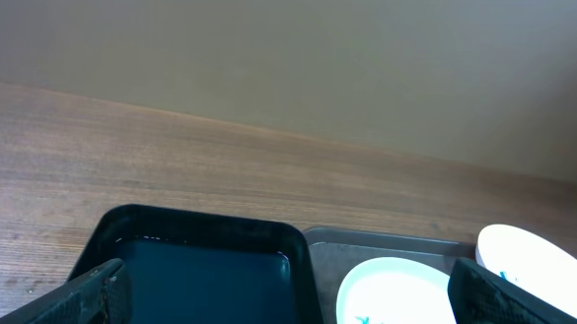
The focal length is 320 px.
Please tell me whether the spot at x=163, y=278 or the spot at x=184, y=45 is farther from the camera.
spot at x=184, y=45

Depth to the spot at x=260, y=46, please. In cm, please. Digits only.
54.7

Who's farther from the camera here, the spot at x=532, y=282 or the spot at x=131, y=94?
spot at x=131, y=94

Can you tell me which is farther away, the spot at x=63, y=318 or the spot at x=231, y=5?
spot at x=231, y=5

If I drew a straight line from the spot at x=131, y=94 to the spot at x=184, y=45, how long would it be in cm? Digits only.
12.9

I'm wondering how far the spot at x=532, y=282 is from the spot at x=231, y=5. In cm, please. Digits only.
58.5

